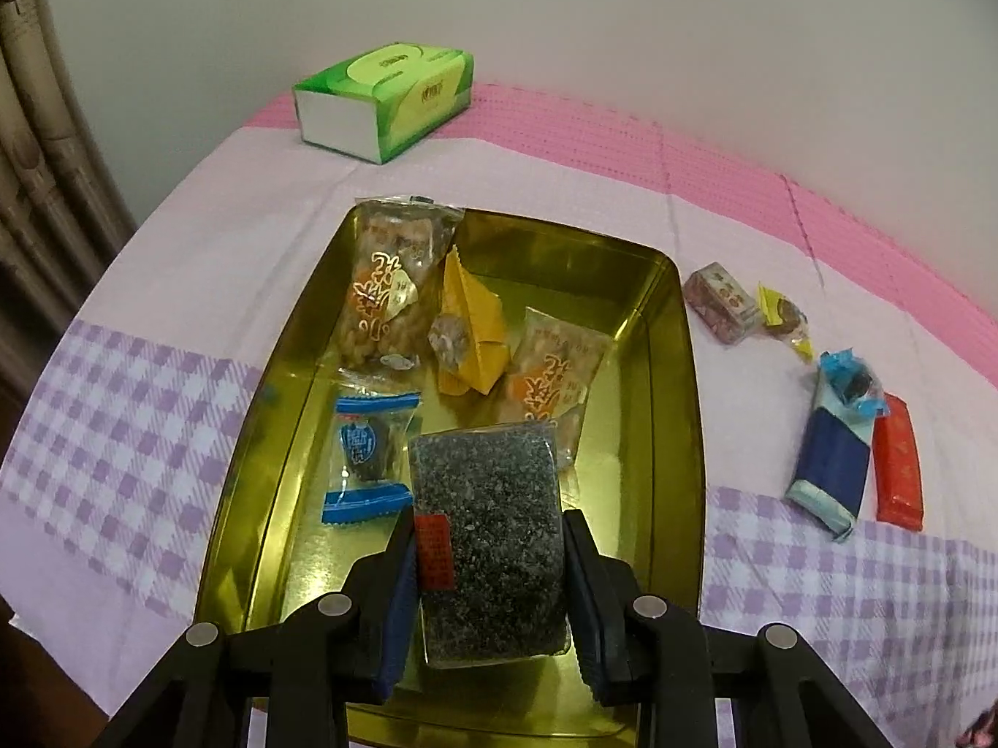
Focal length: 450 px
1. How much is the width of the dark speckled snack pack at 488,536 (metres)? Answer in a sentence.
The dark speckled snack pack at 488,536 is roughly 0.034 m across.
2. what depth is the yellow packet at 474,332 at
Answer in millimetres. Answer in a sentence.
The camera is separated from the yellow packet at 474,332 by 193 mm.
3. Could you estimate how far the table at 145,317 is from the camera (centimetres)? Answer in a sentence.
The distance from the camera to the table at 145,317 is 22.6 cm.
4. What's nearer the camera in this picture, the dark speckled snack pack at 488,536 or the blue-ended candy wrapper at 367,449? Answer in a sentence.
Comparing how far the dark speckled snack pack at 488,536 and the blue-ended candy wrapper at 367,449 are from the camera, the nearer is the dark speckled snack pack.
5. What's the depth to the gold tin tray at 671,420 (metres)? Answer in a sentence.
Relative to the camera, the gold tin tray at 671,420 sits at a depth of 0.196 m.
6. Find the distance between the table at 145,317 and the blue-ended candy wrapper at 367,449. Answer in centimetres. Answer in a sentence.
A straight line from the table at 145,317 to the blue-ended candy wrapper at 367,449 would be 19.4 cm long.
